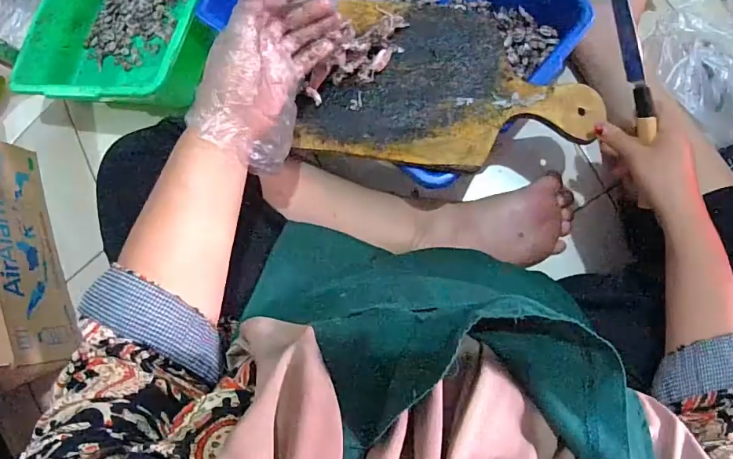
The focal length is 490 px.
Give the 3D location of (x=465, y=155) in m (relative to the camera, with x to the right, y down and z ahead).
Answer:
(0.095, -0.072, 0.457)

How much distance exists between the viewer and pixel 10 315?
491mm

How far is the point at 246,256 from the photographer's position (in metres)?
0.449

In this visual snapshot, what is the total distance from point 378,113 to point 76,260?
1.722 feet

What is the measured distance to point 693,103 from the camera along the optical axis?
0.461 meters

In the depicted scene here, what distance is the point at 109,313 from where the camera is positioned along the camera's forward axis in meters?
0.308

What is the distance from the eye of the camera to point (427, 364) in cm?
20.5

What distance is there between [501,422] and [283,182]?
0.352m

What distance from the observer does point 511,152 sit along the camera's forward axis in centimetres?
59.6

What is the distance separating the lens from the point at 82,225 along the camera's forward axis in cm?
66.6

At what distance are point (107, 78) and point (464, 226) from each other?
23.13 inches

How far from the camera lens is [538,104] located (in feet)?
1.466

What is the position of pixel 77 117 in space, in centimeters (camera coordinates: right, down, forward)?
(-45.6, -19.7, 66.7)

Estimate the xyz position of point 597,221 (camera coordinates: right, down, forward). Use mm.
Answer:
(293, -18, 569)

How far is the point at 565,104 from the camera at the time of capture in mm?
448
